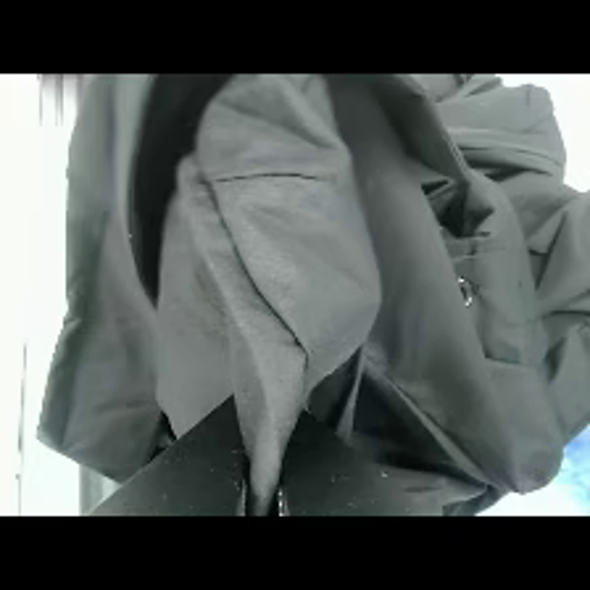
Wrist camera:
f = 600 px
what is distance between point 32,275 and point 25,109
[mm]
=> 223 mm.
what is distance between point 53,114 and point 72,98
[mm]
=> 27 mm.
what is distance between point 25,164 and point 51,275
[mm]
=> 144 mm.
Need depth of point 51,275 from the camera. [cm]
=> 46.4 cm.
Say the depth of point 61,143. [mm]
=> 559 mm.
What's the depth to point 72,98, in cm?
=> 59.7 cm.
